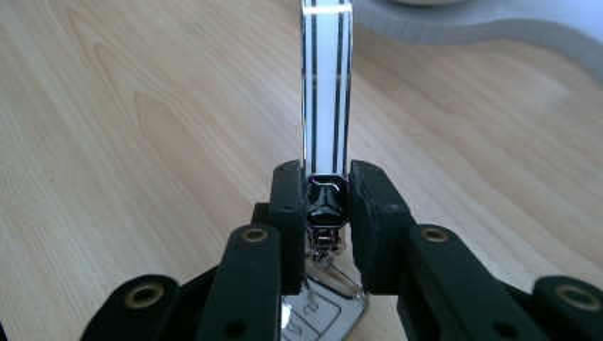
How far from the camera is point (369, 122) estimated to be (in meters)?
0.18

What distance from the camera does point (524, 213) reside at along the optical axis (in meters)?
0.15

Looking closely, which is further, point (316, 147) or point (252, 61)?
point (252, 61)

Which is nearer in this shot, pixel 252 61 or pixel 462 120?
pixel 462 120

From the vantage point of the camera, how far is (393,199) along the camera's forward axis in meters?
0.08

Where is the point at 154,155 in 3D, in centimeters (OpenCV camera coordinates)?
(-8.7, -0.9, 18.4)

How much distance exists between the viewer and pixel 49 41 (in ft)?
0.74

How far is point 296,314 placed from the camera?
123 mm

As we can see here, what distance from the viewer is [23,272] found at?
0.17m

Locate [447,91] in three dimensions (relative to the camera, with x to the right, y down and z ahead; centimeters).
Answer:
(8.5, -4.5, 17.8)

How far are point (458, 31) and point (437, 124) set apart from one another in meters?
0.06

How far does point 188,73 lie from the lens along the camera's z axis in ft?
0.67

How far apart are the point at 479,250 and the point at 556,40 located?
0.431ft

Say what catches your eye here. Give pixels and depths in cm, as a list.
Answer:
- chrome handle (326, 85): 9.1 cm

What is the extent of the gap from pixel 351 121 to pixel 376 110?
16 mm

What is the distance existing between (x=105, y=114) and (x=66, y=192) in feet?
0.18

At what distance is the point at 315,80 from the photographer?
90 millimetres

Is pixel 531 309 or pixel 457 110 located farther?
pixel 457 110
